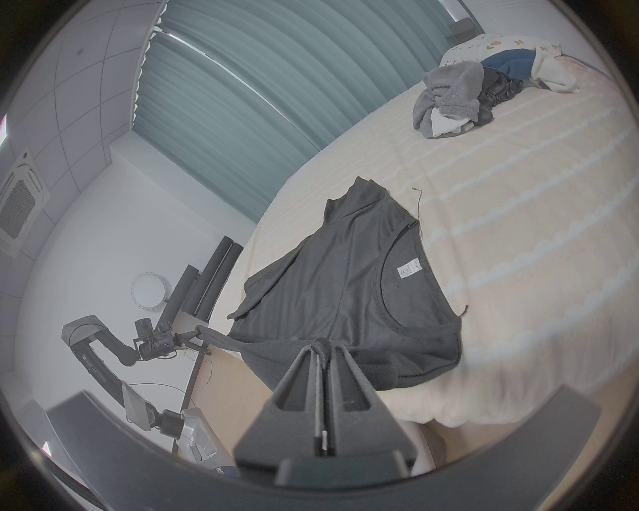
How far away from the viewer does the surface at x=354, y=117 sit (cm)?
approx. 123.1 centimeters
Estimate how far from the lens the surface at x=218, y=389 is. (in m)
approx. 1.292 meters
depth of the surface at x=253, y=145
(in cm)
approx. 166.7 centimeters
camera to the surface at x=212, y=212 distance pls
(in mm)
approx. 2267 millimeters
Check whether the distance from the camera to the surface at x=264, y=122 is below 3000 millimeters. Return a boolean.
true
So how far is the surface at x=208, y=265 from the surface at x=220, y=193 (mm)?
approx. 1122 millimeters
